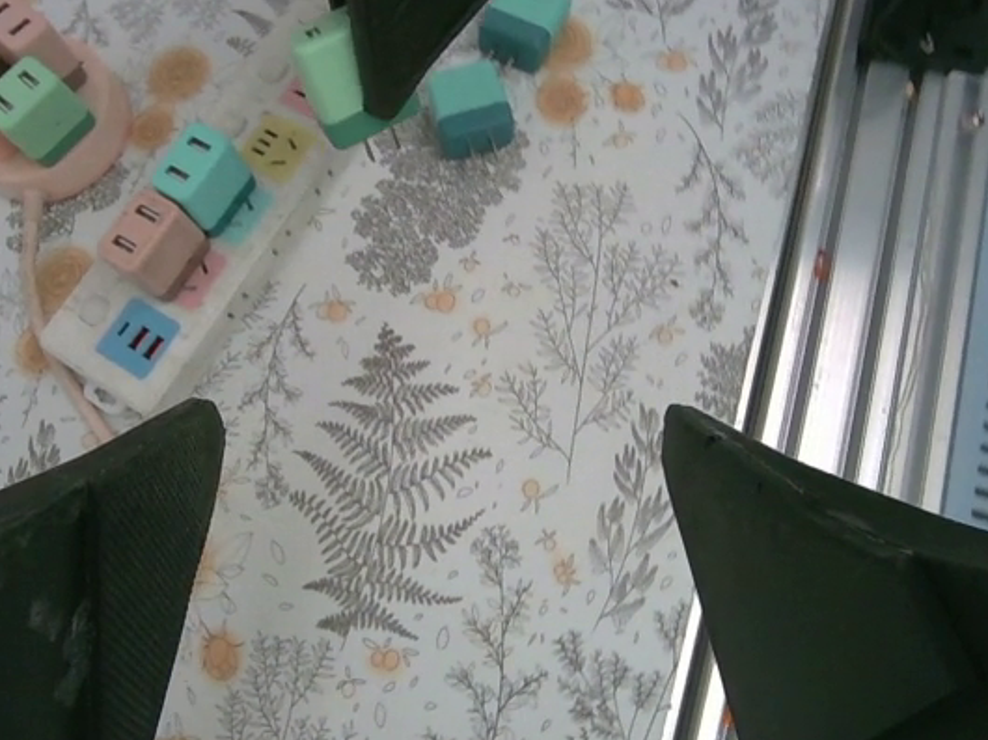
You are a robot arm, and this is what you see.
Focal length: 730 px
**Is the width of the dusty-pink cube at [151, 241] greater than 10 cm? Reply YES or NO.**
NO

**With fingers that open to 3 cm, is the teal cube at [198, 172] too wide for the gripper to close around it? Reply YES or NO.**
YES

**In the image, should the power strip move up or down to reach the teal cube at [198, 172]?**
up

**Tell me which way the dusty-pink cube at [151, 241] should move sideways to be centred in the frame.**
right

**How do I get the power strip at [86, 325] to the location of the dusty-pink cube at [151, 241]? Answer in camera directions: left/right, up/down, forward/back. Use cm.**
5.0 to the right / 3.9 up / 4.0 back

